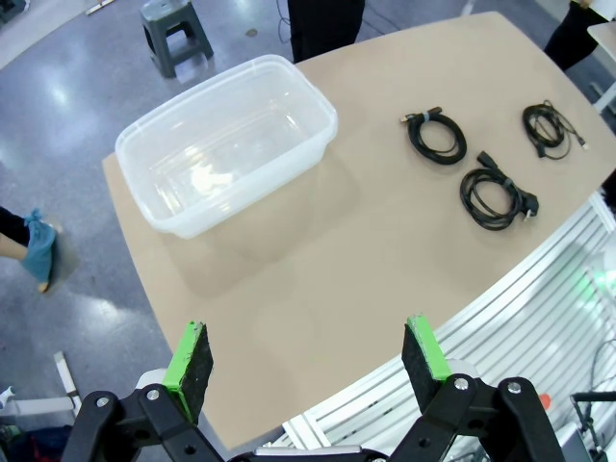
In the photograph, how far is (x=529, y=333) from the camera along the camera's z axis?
660 millimetres

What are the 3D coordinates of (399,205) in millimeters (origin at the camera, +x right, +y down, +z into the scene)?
(162, -57, 594)

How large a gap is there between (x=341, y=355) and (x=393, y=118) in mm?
458

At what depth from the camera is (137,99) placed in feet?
5.917

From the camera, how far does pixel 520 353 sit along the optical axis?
646mm

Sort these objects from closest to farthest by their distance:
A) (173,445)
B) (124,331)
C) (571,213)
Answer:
(173,445), (571,213), (124,331)

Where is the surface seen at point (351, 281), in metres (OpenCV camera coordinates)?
(0.071, 0.069, 0.550)

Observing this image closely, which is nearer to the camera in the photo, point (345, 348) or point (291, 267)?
point (345, 348)

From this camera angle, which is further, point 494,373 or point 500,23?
point 500,23

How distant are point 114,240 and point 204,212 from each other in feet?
4.302

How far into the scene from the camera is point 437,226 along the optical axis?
0.582 metres

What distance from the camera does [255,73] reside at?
1.876 feet

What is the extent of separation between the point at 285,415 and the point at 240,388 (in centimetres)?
8.0

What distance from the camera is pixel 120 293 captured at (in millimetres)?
1446

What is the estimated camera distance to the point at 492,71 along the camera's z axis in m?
0.722

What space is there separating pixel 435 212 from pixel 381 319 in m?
0.214

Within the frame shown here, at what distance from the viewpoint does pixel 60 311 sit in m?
1.400
